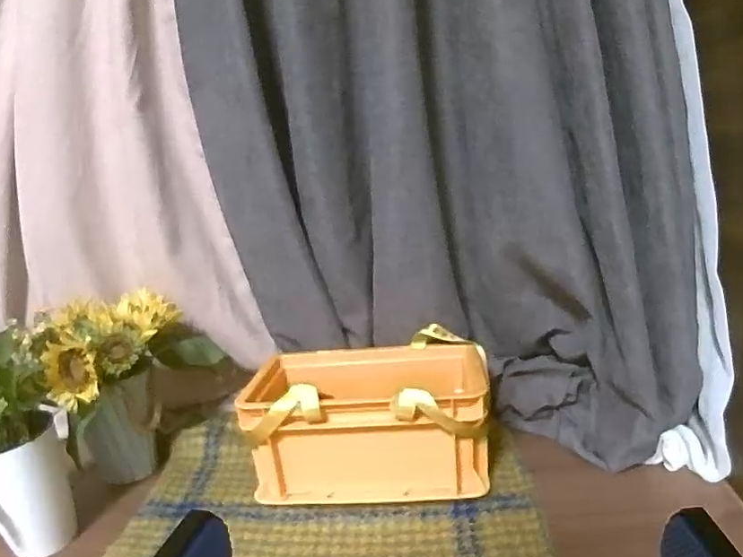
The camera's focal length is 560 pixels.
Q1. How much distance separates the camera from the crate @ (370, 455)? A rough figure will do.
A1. 63 cm

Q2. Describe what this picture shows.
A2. An orange plastic crate with yellow straps sits on a plaid cloth in front of pink and grey curtains, with potted sunflowers and greenery to the left.

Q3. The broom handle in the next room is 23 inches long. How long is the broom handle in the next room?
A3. 23 inches

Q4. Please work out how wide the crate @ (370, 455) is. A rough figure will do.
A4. 28 cm

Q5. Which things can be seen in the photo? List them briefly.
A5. Orange crate, yellow straps, sunflowers, pots, curtains, plaid cloth

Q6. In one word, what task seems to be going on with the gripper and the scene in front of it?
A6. Grasping

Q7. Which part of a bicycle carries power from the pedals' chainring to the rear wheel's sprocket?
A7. The chain

